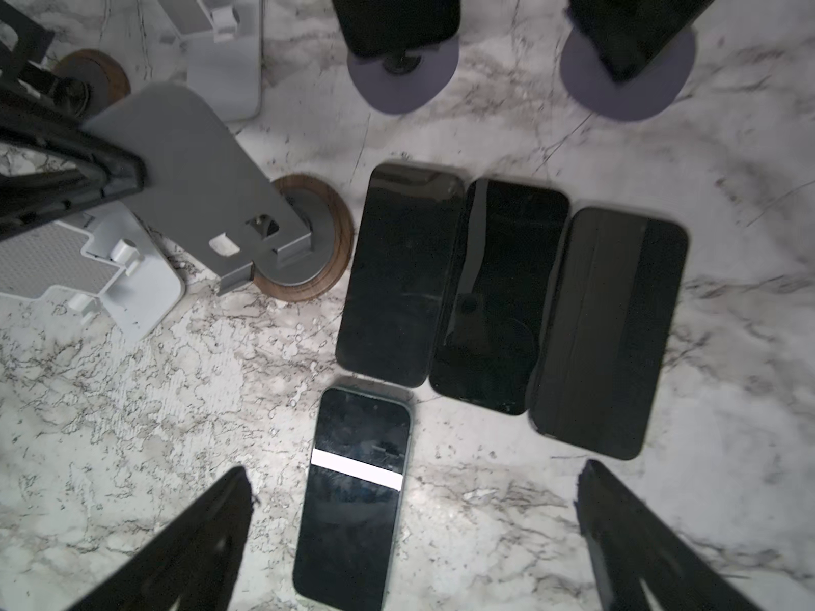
(1) Placing a thin print of this photo face up on a lightbox and looking down, which side would the black phone located at [629, 28] appear on: right or left?
Solution: right
(2) After a horizontal flip of the image, would the marble located at [86, 429] sit on the right side of the black phone located at [629, 28]?
Solution: yes
(3) Using the usual image convention with the origin at the top-left corner, which has a smaller row index: the black phone located at [629, 28] or the marble located at [86, 429]?
Solution: the black phone
(4) Suppose the dark phone located at [384, 26] and the marble located at [86, 429] were aligned directly in front of the lens, one behind the other. Which would hide the other, the marble located at [86, 429] or the dark phone located at [384, 26]?
Solution: the dark phone
(5) To spot the marble located at [86, 429] near the beginning of an edge-to-edge sweep of the photo, should the sweep begin at the right or left edge?
Solution: left
(6) Suppose the image is mirrored top-to-bottom; is the marble located at [86, 429] then positioned lower in it than the black phone located at [629, 28]?
Solution: no
